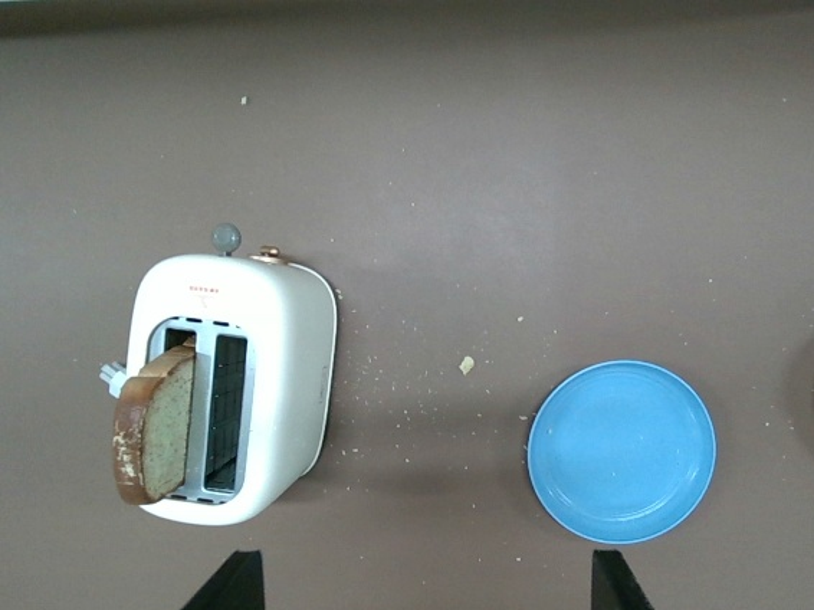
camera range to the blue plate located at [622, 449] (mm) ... 601
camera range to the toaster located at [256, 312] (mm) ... 438
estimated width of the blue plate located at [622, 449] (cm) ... 20
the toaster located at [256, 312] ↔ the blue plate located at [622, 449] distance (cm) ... 40
